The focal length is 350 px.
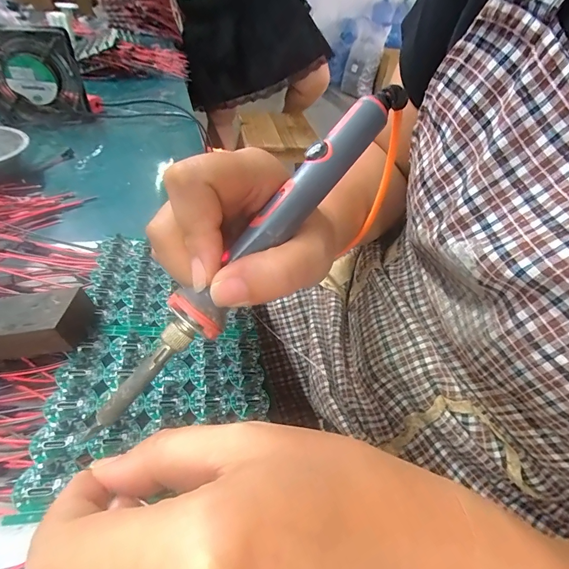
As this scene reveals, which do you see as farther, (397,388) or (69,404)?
(397,388)

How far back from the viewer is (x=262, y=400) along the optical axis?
7.80 inches

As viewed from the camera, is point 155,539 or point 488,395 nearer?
point 155,539

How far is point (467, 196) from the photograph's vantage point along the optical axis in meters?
0.187

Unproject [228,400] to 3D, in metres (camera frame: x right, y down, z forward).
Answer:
(-0.031, 0.064, 0.193)

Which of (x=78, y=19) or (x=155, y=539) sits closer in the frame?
(x=155, y=539)

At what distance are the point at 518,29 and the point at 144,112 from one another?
57.3 centimetres

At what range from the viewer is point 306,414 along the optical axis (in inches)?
16.18

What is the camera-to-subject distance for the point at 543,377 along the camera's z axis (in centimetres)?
16.4

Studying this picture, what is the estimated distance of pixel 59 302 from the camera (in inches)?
7.40

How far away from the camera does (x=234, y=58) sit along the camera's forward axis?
126.0cm

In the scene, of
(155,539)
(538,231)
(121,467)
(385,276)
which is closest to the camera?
(155,539)

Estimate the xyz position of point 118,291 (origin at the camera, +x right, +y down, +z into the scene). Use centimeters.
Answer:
(-11.0, 0.4, 23.4)

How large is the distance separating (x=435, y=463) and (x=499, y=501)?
4.8 centimetres

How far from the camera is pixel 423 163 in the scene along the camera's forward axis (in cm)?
22.5

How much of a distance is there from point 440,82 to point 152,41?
4.626 ft

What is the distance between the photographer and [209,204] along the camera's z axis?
0.454 feet

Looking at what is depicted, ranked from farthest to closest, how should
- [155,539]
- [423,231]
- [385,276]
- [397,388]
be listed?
[385,276], [397,388], [423,231], [155,539]

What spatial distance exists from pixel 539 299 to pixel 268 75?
1395 millimetres

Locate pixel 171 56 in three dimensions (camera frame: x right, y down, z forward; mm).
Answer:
(-274, -554, 851)

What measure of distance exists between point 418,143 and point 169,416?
227 mm

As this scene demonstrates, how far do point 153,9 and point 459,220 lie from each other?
4.732ft

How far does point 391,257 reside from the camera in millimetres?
334
